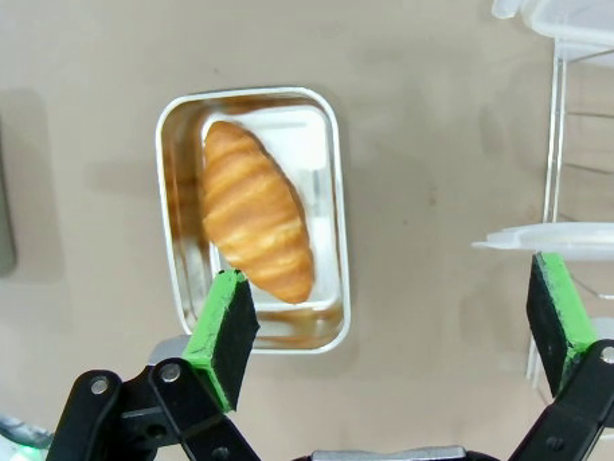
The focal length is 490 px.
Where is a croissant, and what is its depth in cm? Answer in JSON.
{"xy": [254, 222], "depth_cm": 32.7}
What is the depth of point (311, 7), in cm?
35.4
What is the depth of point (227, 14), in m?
0.36
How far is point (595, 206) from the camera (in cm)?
36.5
